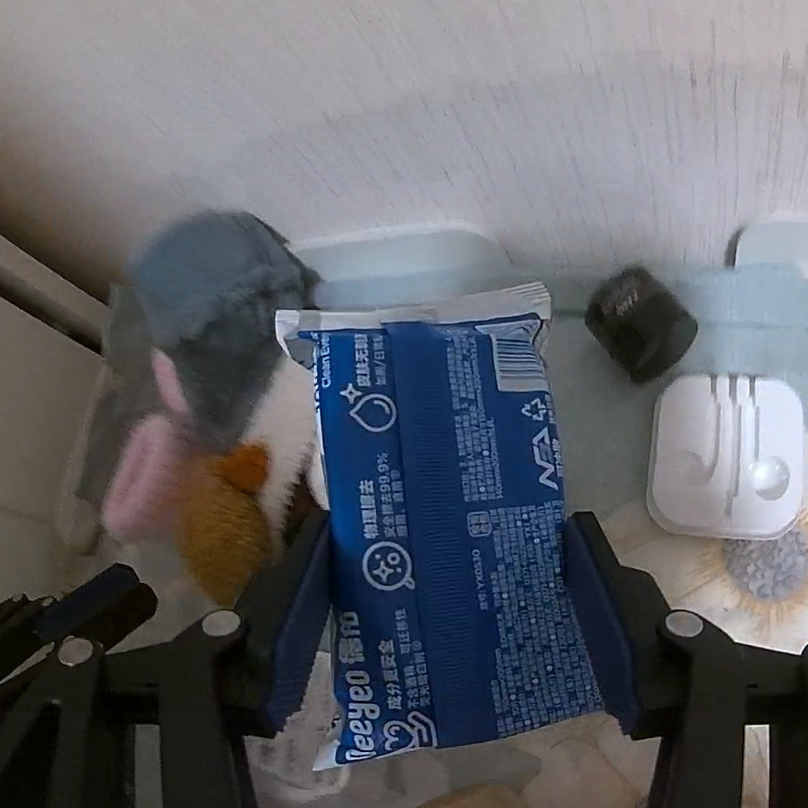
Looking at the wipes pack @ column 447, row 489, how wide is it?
2.0 inches

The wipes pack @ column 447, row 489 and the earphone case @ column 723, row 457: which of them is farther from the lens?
the earphone case

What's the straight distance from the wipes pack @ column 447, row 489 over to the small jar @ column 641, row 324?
5.1 inches

